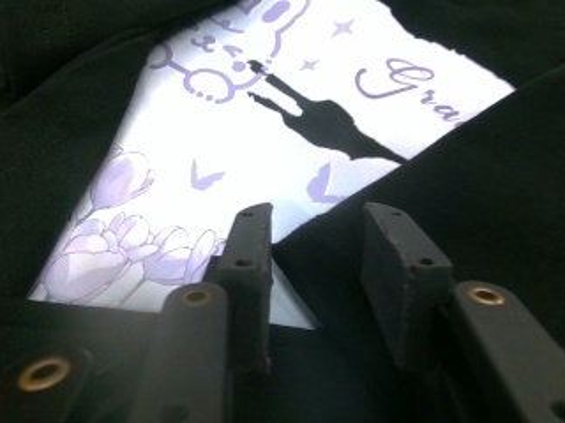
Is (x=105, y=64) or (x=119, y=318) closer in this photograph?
(x=119, y=318)

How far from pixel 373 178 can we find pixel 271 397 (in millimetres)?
78

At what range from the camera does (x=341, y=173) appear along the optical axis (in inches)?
5.16

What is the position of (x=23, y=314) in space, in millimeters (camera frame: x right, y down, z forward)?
(-69, 27, 102)

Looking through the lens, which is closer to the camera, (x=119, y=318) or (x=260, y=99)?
(x=119, y=318)

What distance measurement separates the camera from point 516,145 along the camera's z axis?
0.131 meters

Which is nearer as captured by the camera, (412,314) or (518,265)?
(412,314)

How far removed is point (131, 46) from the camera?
0.135 metres

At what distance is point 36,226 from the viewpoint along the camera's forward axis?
114 mm

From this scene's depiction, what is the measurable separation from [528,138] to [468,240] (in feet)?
0.193

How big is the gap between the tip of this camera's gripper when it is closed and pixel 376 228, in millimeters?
29

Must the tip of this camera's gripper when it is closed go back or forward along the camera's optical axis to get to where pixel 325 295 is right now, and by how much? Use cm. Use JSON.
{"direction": "back", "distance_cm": 2.1}

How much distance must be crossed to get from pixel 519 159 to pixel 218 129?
0.342ft

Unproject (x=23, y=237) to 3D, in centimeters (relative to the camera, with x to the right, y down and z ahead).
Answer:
(-7.5, 0.7, 11.2)

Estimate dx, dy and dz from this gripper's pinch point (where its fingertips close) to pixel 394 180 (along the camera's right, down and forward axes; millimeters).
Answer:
(25, -16, 6)

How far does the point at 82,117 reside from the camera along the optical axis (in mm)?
125

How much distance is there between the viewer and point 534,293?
0.309 ft

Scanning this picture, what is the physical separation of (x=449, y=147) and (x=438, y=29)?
6.4 cm

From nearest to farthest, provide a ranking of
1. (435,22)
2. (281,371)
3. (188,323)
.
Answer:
(188,323)
(281,371)
(435,22)

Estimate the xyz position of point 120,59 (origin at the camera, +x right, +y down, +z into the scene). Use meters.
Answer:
(-0.056, -0.053, 0.133)

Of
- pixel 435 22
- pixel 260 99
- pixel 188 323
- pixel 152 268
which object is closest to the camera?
pixel 188 323

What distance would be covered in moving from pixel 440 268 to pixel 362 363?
0.100 ft

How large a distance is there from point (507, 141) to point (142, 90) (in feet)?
0.432

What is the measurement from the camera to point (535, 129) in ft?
0.437

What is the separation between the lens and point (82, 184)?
0.400 feet

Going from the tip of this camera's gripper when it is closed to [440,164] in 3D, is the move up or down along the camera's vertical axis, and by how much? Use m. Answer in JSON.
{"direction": "up", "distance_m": 0.022}

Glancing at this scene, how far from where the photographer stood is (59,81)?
0.408 ft
